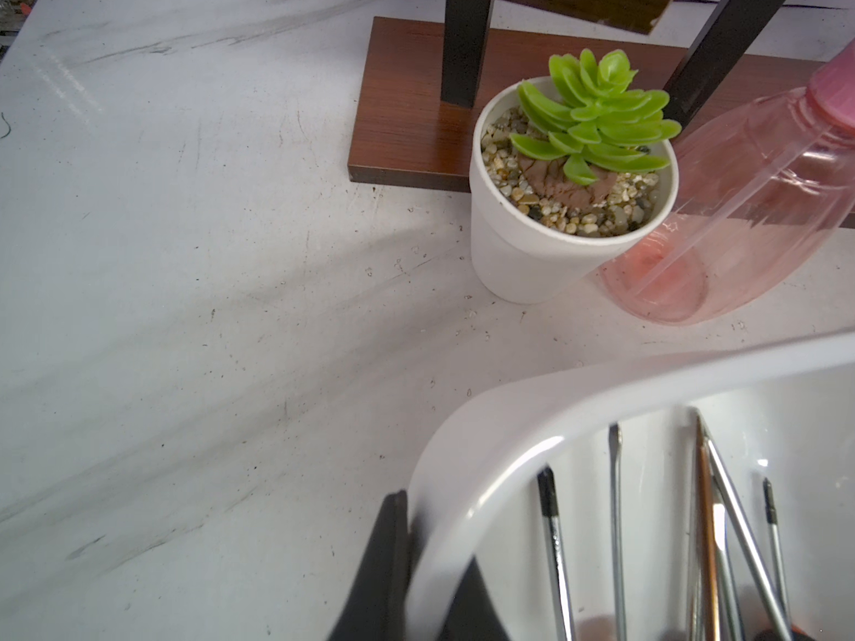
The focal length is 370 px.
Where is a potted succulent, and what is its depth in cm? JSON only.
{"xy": [573, 166], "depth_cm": 15.8}
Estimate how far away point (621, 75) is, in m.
0.143
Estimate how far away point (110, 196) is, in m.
0.254
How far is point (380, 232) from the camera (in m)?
0.252
